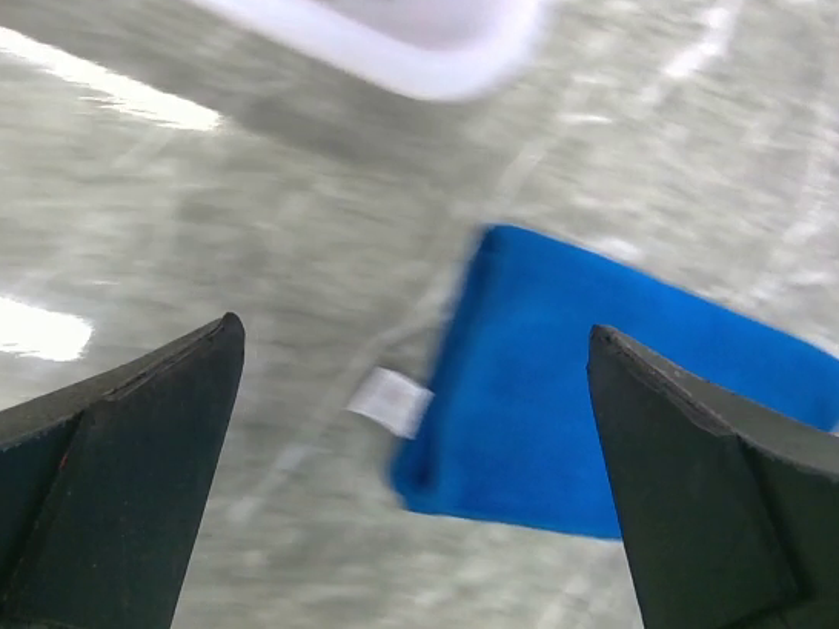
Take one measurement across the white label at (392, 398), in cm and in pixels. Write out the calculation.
Actual size ≈ 2.6 cm
Edge pixels: (379, 424), (404, 376)
Apparent size = √((404 − 379)² + (424 − 376)²) = 54 px
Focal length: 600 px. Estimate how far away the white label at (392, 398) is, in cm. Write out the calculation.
Distance from the camera = focal length × actual size ÷ apparent size = 600 × 2.6 ÷ 54 = 28.9 cm
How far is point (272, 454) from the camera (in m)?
0.27
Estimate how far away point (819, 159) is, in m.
0.40
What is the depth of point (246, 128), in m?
0.25
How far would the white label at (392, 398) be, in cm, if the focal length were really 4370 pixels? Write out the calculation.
Distance from the camera = focal length × actual size ÷ apparent size = 4370 × 2.6 ÷ 54 = 210.4 cm
